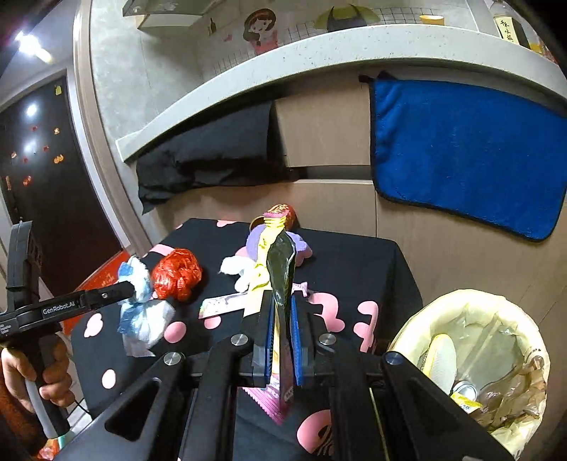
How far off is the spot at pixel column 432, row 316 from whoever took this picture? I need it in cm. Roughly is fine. 19 cm.
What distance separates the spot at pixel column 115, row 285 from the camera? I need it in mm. 173 mm.
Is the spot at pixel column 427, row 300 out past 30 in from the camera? No.
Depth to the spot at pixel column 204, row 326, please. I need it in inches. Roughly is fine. 11 in.
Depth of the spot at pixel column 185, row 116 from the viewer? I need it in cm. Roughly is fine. 40 cm.
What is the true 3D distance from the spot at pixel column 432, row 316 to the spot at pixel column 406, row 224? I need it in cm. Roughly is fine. 18 cm.
